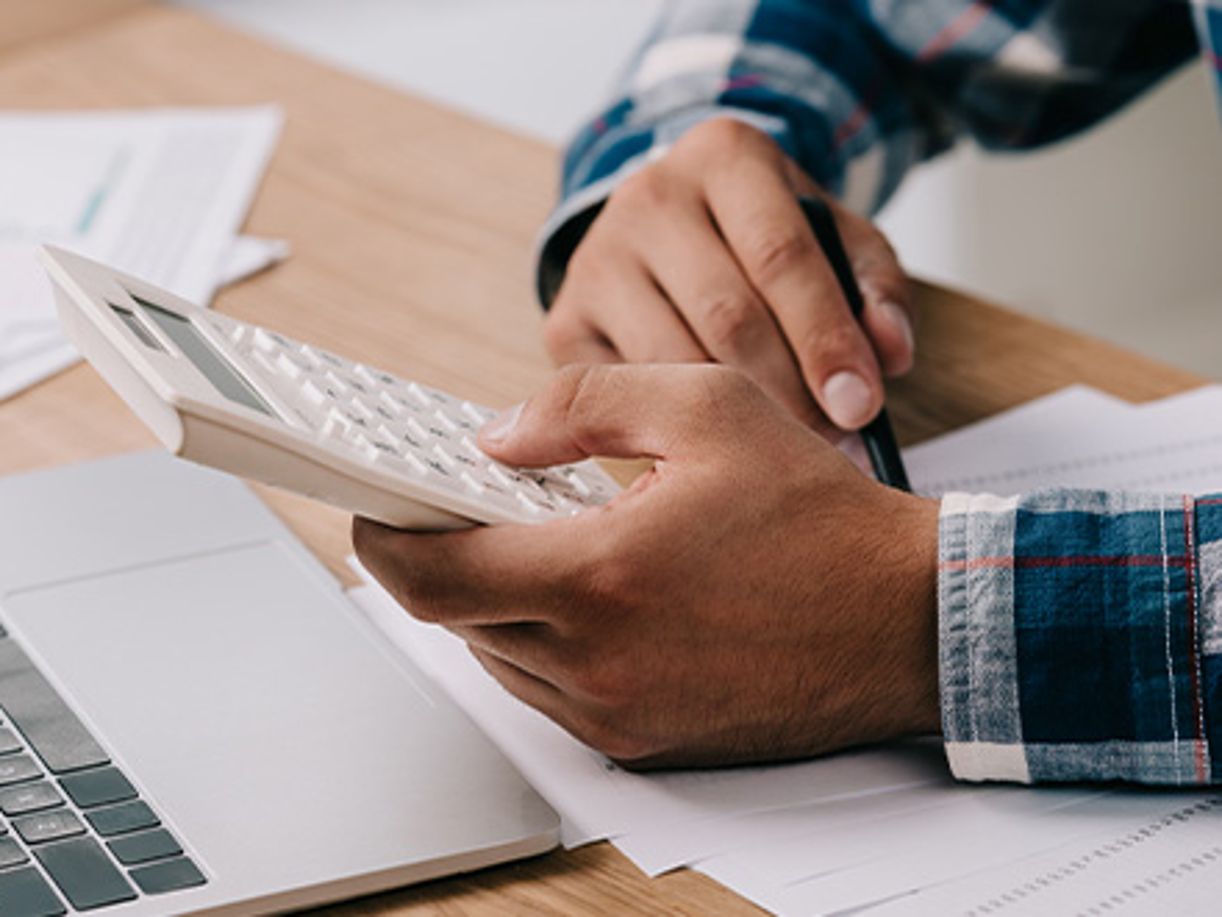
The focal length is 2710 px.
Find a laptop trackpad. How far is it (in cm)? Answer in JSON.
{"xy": [245, 704], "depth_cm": 71.7}
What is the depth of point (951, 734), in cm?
69.2
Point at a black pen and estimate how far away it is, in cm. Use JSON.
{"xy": [854, 295], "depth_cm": 85.9}
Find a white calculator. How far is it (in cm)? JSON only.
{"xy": [304, 409], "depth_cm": 66.7}
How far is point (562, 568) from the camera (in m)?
0.67
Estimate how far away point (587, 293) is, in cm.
89.3
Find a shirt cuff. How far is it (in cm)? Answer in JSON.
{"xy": [978, 640], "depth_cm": 69.4}
